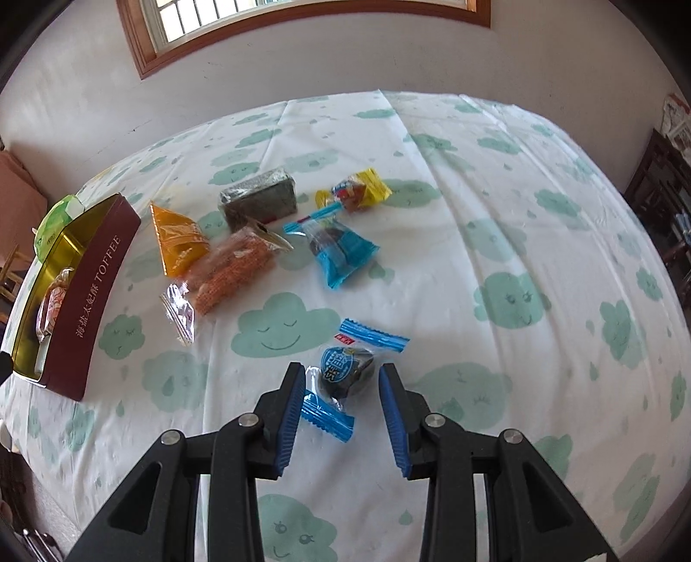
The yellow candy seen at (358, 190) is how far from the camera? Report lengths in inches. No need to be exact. 8 in
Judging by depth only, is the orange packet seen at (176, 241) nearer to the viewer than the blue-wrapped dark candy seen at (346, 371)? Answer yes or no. no
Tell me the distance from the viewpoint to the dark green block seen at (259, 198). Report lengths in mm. 191 mm
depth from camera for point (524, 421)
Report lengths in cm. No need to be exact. 11 cm
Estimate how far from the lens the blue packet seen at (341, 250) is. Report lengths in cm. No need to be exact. 17 cm
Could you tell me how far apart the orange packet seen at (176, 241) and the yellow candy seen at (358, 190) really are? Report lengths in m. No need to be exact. 0.14 m
